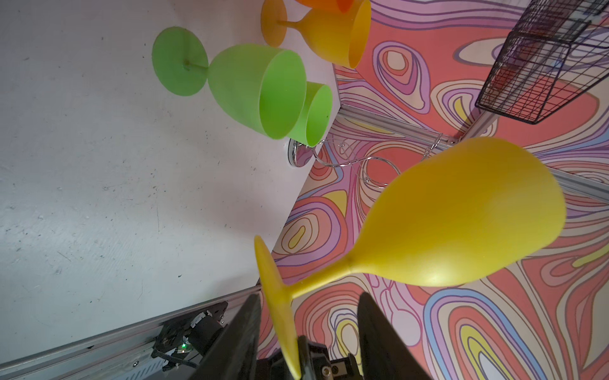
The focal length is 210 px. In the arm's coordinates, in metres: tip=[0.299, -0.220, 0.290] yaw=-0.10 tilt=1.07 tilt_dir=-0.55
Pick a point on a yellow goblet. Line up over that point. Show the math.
Yellow goblet: pixel (335, 33)
Going straight down, the gripper lands at: (30, 114)
Gap right in the picture ≈ 0.313 m
Gap up in the picture ≈ 0.007 m
Picture right, in the arm's axes = (cos(yaw), sin(yaw)) = (cos(-0.10), sin(-0.10)) = (0.995, -0.100)
Picture up, in the arm's axes = (-sin(yaw), cos(yaw)) = (0.100, 0.995)
Move = gap right × picture right + gap up × picture up = 0.313 × (0.995, -0.100) + 0.007 × (0.100, 0.995) = (0.312, -0.024) m
Target = tip + move = (0.299, -0.220) + (0.312, -0.024) = (0.611, -0.244) m
Length of the move = √(0.312² + (-0.024)²) = 0.313 m
Lined up to begin with (within 0.02 m)? 0.313 ≥ 0.02, so no
